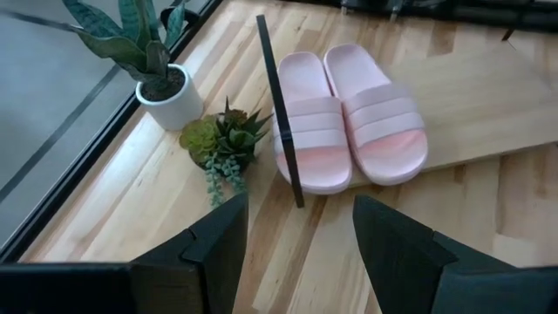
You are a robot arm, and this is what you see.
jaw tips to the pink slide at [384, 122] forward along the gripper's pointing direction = 261 millimetres
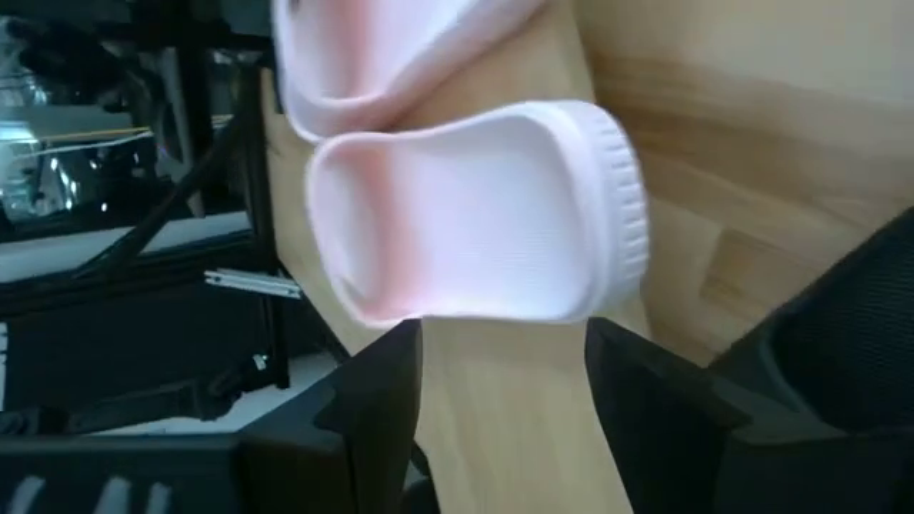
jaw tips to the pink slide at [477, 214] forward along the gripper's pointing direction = 95 millimetres
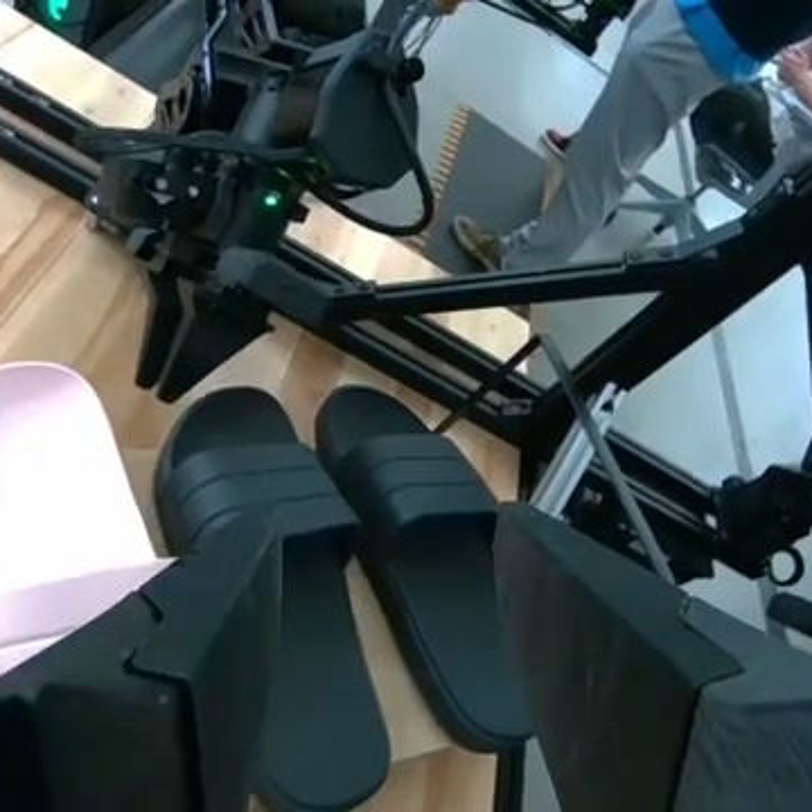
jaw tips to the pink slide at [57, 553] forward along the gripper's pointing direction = 208 millimetres
